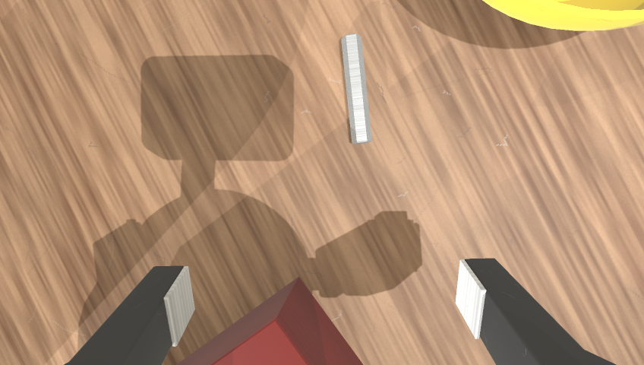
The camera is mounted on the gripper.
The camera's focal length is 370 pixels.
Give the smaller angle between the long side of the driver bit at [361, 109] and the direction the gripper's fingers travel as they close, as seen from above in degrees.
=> Approx. 85°.
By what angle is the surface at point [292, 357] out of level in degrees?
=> Approx. 0°.
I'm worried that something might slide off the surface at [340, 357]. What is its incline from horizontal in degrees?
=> Approx. 90°.
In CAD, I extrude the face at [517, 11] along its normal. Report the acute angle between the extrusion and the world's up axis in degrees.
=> Approx. 80°.
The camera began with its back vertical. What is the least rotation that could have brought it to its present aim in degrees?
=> Approx. 84°.
